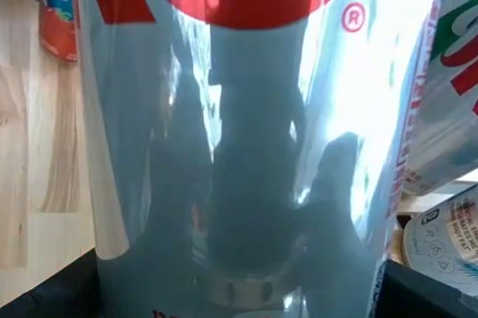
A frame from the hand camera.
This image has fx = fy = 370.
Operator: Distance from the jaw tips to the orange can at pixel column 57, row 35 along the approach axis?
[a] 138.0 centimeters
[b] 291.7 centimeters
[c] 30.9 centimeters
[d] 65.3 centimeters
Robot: [c]
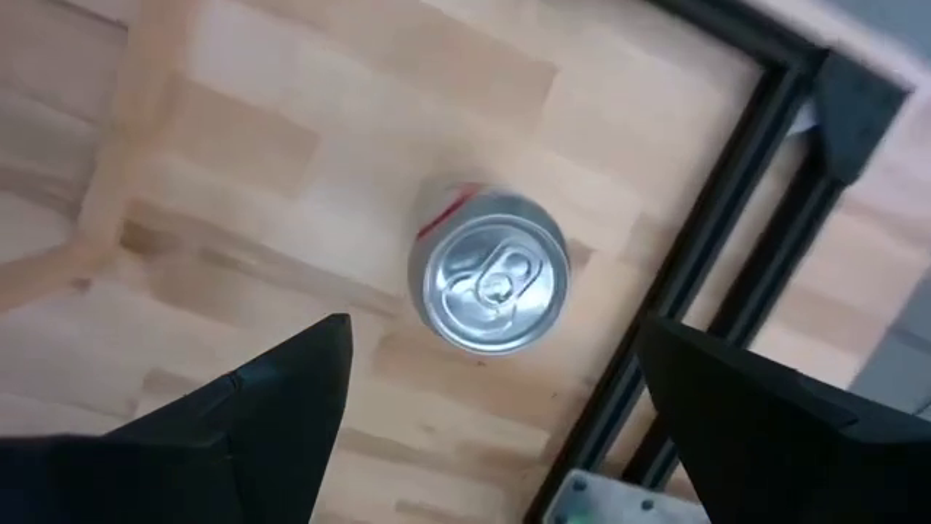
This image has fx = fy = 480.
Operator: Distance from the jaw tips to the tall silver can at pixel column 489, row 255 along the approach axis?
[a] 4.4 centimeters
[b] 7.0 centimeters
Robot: [b]
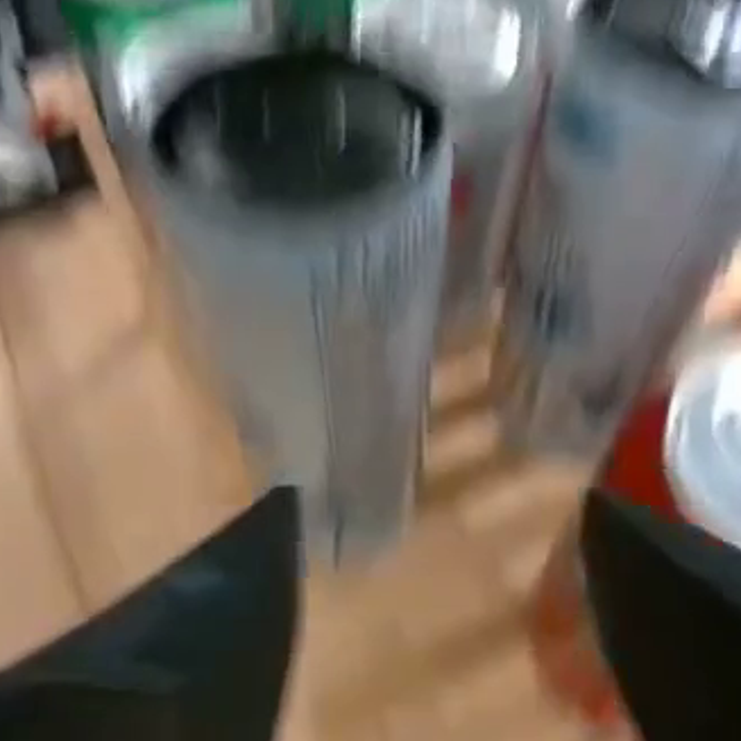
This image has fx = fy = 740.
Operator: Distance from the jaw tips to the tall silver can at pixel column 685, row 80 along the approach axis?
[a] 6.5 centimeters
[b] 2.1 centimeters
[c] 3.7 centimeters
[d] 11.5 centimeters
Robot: [a]
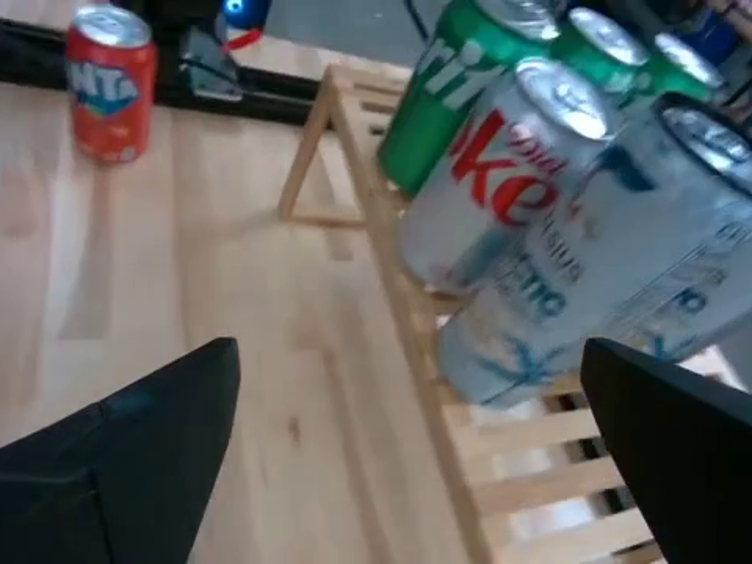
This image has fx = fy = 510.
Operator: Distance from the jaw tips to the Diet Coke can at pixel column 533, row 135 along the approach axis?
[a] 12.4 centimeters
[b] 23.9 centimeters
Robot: [a]
